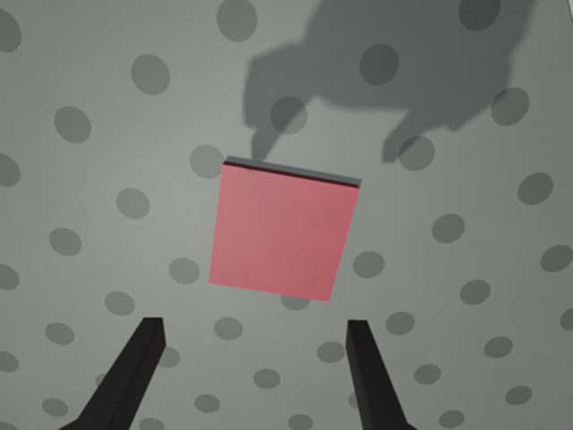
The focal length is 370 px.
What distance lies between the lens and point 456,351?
271mm

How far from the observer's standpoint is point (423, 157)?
0.21 meters

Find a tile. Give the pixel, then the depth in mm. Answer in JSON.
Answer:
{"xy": [280, 231], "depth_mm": 224}

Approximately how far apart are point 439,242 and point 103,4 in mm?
230

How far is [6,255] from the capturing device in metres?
0.24

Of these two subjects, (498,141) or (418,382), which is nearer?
(498,141)

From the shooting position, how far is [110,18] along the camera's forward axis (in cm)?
18.7

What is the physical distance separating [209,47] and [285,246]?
0.389ft

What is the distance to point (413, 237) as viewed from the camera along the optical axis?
0.770 ft

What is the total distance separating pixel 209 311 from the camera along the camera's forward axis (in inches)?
10.14

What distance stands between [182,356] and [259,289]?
0.289 ft

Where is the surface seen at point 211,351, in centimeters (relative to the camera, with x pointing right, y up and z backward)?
(-5.5, -10.0, -27.2)

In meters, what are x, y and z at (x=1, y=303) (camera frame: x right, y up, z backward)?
(-0.196, -0.061, -0.256)

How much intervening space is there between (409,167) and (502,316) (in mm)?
132

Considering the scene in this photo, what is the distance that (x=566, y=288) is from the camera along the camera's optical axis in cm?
24.9

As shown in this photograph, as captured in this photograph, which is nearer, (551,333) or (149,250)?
(149,250)

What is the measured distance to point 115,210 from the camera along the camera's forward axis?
22.8 cm
